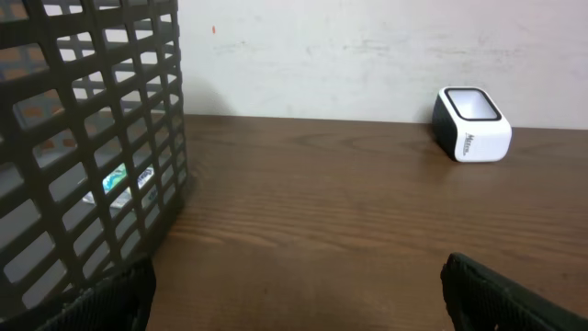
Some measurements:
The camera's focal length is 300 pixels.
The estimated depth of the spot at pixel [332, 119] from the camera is 24.0 in.
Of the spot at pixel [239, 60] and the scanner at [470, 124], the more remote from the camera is the spot at pixel [239, 60].
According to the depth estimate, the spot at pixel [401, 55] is 21.2 in from the camera.
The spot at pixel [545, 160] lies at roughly 19.0 in from the camera.
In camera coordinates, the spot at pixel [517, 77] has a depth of 21.3 in.
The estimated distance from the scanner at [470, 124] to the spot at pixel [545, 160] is 6.1 in.
